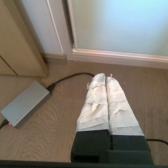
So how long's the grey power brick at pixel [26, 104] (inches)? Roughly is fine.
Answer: About 9 in.
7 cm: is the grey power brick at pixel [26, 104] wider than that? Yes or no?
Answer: Yes
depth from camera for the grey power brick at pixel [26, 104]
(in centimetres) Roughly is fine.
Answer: I'd estimate 70 cm.
